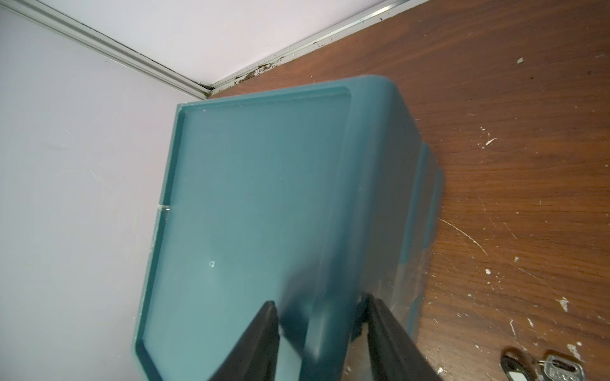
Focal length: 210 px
How close are the fingertips to the keys at pixel 545,366, distance-wise (centimeters)? Roughly is fine. Number only.
=> 25
